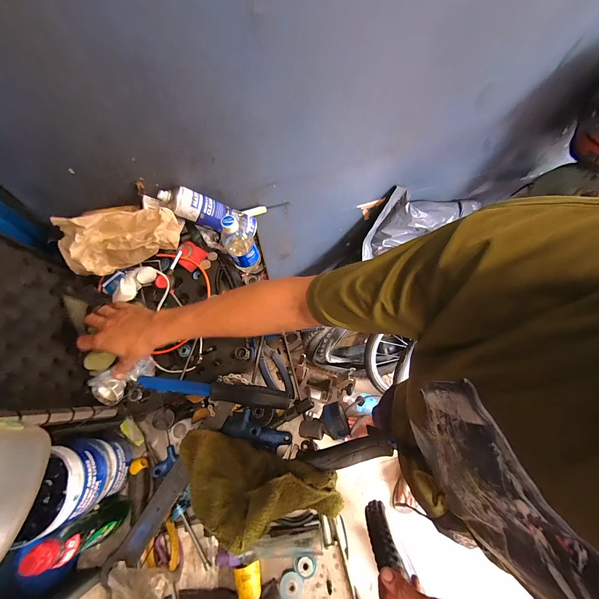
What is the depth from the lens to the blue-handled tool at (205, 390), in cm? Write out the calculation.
Edge pixels: (138, 385), (292, 400)
Actual size parallel to the image plane ≈ 27.6 cm
Size in pixels = sqrt((292 - 138)^2 + (400 - 385)^2) = 155 px
Focal length ≈ 260 px
Depth = focal length * actual size / size in pixels = 260 * 27.6 / 155 = 46.3 cm
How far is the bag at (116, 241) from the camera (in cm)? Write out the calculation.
Edge pixels: (57, 244), (183, 224)
Actual size parallel to the image plane ≈ 23.9 cm
Size in pixels = sqrt((183 - 57)^2 + (244 - 224)^2) = 128 px
Depth = focal length * actual size / size in pixels = 260 * 23.9 / 128 = 48.5 cm
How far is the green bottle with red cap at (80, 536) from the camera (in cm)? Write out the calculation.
Edge pixels: (17, 575), (130, 504)
Actual size parallel to the image plane ≈ 19.4 cm
Size in pixels = sqrt((130 - 17)^2 + (575 - 504)^2) = 133 px
Depth = focal length * actual size / size in pixels = 260 * 19.4 / 133 = 37.9 cm
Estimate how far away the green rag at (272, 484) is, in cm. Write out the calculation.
Edge pixels: (179, 447), (344, 506)
Actual size parallel to the image plane ≈ 28.6 cm
Size in pixels = sqrt((344 - 179)^2 + (506 - 447)^2) = 175 px
Depth = focal length * actual size / size in pixels = 260 * 28.6 / 175 = 42.5 cm
